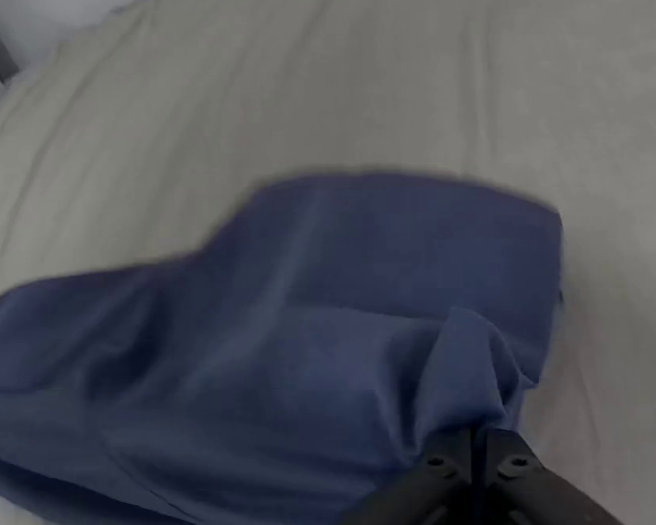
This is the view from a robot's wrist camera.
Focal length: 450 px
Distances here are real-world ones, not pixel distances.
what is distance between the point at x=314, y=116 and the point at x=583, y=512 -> about 30.2 centimetres
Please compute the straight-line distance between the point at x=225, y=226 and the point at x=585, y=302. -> about 19.9 centimetres
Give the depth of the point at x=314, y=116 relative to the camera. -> about 31.9 centimetres
